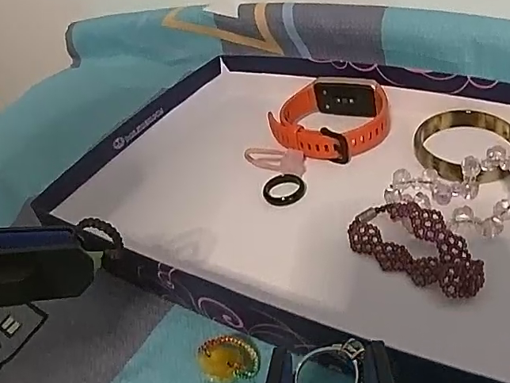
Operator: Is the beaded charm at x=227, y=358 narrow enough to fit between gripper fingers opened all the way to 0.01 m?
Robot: No
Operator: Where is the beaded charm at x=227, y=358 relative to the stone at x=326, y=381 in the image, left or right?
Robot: Left
